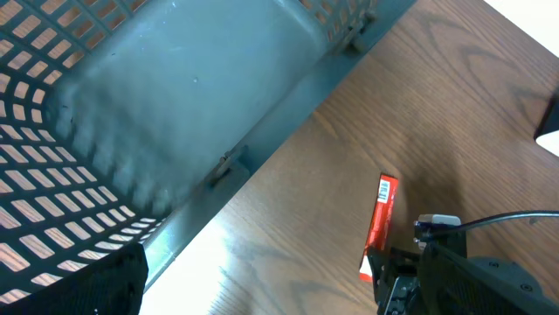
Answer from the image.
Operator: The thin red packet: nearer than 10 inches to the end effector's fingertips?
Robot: Nope.
